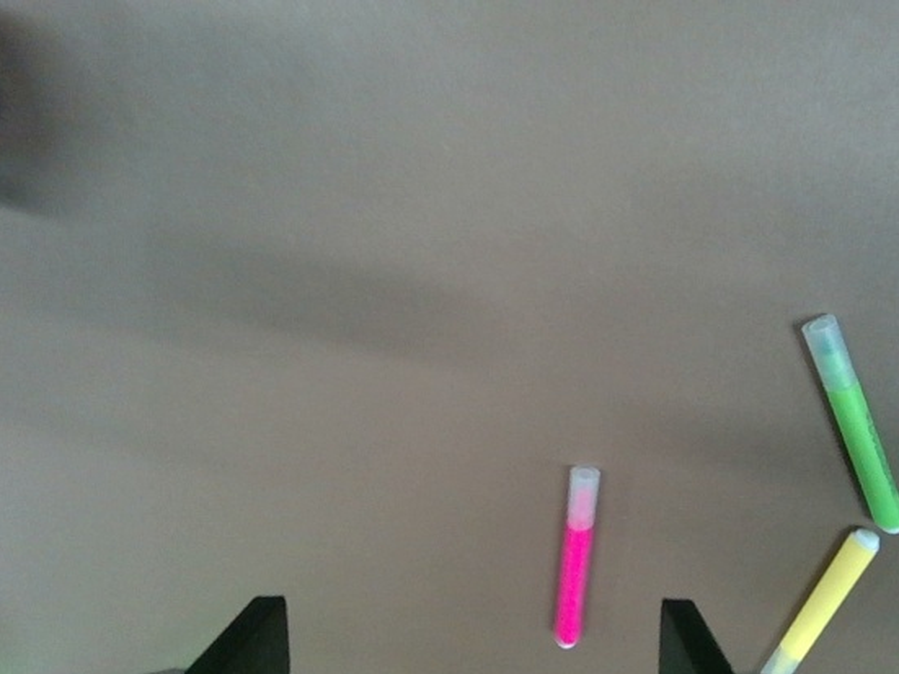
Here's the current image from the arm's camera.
Lateral offset direction of the pink marker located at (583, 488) relative to the TCP: left or right? Tell me briefly. right
From the tips of the fingers, how far forward along the approach axis is the pink marker? [inches] Tell me briefly. That'd be 7.6 in.
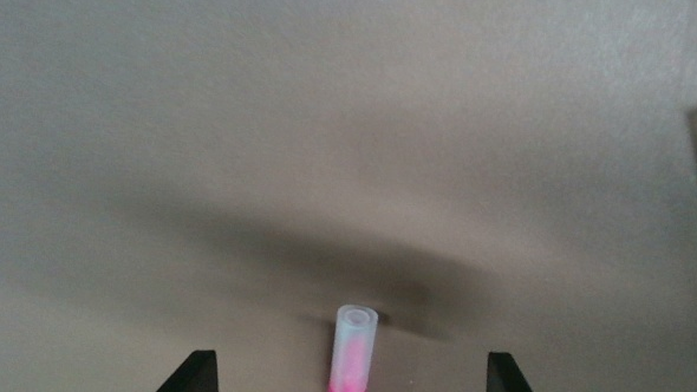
From the tips of the fingers, how far forward along the approach axis is the pink marker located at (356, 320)? [inches] Tell me briefly. That'd be 0.6 in.
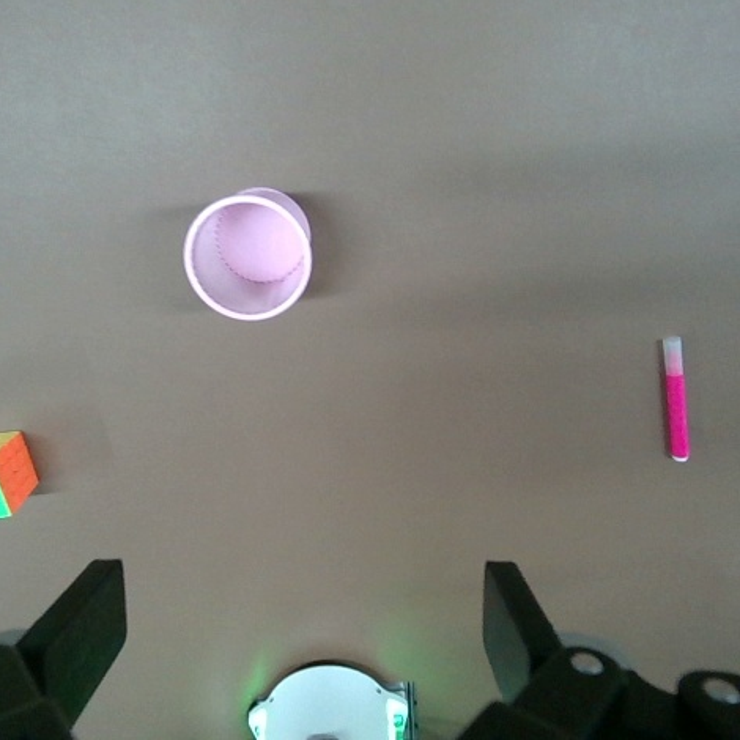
From the tips of the fingers, how far forward along the approach axis is the pink cup? [inches] Tell me briefly. That'd be 14.5 in.
